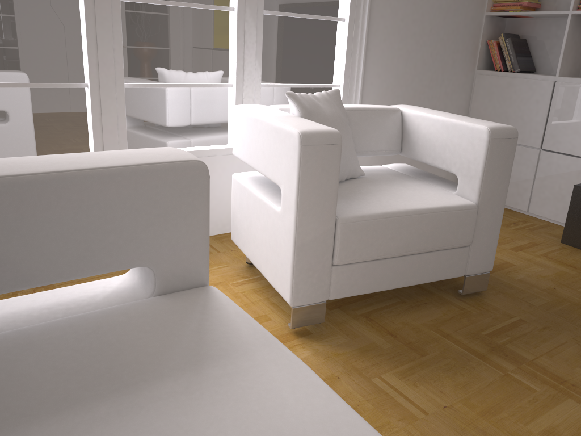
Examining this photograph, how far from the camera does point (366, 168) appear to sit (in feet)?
9.17

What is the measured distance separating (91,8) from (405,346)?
2.06 metres

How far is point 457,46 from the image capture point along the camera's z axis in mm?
3820

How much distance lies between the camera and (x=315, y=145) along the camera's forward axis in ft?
6.02

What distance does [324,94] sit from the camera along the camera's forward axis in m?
2.44

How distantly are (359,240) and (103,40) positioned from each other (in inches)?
60.8

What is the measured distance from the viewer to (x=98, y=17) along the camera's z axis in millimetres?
2366

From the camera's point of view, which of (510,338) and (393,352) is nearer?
(393,352)

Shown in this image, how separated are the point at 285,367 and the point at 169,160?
554mm

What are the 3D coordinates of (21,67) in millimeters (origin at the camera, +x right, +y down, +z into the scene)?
(-1225, -638, 2290)

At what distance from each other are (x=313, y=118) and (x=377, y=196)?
1.47 feet

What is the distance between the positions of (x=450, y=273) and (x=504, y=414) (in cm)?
77

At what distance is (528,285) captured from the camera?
2.63 meters

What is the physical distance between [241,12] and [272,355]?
2.22m

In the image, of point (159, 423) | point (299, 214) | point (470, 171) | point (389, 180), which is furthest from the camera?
point (389, 180)

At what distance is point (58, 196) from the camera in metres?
1.07

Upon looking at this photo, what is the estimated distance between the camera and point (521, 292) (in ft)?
8.37

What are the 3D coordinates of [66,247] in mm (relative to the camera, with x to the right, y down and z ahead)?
(-495, 89, 1112)

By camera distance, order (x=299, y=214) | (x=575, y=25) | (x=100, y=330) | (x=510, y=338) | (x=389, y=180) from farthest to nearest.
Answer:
(x=575, y=25) → (x=389, y=180) → (x=510, y=338) → (x=299, y=214) → (x=100, y=330)

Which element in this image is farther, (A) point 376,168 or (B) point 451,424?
(A) point 376,168

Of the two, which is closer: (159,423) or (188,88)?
(159,423)

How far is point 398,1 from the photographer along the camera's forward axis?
3.37 meters

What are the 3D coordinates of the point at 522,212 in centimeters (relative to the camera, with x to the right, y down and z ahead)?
(177, 4, 385)
